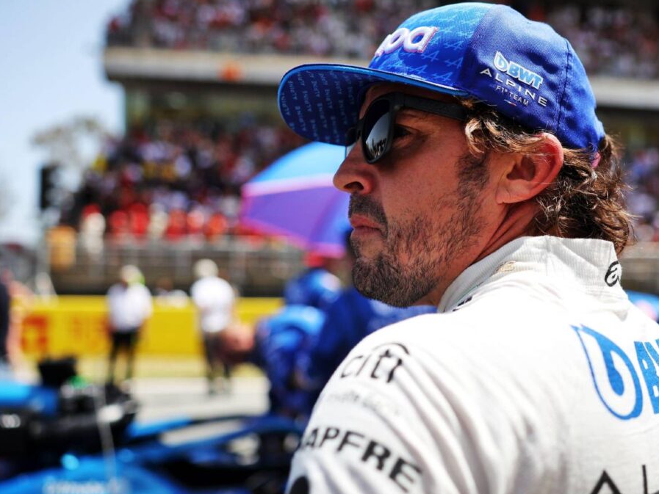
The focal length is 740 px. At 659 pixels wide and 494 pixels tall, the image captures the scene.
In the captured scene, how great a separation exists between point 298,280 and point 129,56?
64.1ft

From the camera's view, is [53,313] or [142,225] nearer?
[53,313]

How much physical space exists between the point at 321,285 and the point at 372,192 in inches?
161

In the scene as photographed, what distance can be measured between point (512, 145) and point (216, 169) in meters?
20.8

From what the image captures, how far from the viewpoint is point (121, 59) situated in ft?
76.3

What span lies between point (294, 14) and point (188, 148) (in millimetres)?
7192

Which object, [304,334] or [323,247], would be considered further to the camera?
[323,247]

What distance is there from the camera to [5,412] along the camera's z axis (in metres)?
3.85

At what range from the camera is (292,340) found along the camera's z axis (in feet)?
13.4

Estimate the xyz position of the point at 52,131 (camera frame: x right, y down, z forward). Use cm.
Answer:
(-1487, -619, 3988)

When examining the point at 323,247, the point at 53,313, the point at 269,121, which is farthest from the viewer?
the point at 269,121

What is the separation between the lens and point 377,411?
31.6 inches

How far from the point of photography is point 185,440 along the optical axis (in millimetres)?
4048

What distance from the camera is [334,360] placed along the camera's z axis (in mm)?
3419

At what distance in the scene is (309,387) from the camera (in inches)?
143

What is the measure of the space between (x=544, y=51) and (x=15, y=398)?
3.61 metres

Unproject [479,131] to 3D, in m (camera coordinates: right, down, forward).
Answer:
(0.24, -0.19, 1.18)

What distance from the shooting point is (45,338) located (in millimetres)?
13110

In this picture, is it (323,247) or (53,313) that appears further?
(53,313)

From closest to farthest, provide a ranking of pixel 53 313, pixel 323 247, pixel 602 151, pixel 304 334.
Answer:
pixel 602 151, pixel 304 334, pixel 323 247, pixel 53 313

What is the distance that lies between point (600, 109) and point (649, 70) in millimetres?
2290

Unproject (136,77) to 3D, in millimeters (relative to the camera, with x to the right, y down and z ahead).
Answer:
(-6170, -5422, 23665)

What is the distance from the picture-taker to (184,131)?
2345 centimetres
